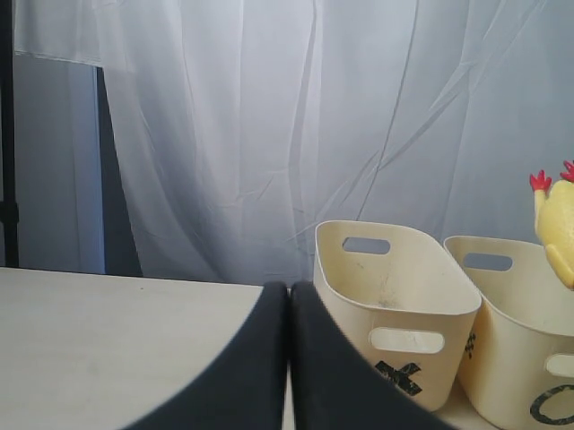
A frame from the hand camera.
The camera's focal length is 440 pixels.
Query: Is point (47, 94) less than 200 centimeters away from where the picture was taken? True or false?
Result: true
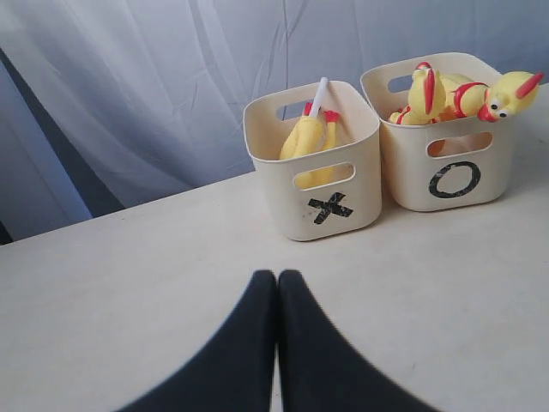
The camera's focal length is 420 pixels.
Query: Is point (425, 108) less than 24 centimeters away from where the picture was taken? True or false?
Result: false
